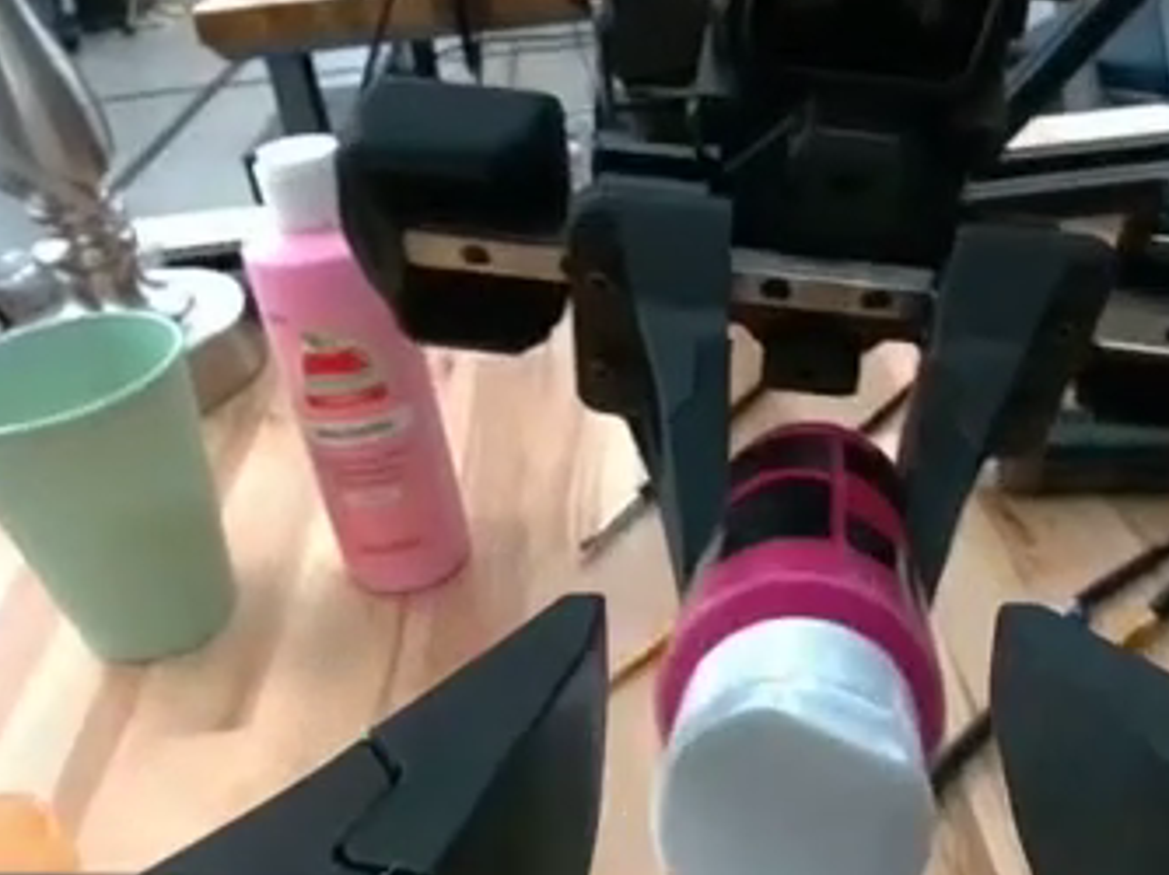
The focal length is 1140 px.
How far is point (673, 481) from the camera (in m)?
0.187
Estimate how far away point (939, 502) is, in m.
0.184
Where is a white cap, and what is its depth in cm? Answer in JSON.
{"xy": [792, 778], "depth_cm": 10.6}
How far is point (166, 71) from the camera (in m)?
4.375
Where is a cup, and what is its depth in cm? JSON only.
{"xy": [92, 432], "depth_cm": 35.1}
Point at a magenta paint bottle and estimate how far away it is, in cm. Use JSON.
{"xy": [803, 687], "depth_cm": 10.6}
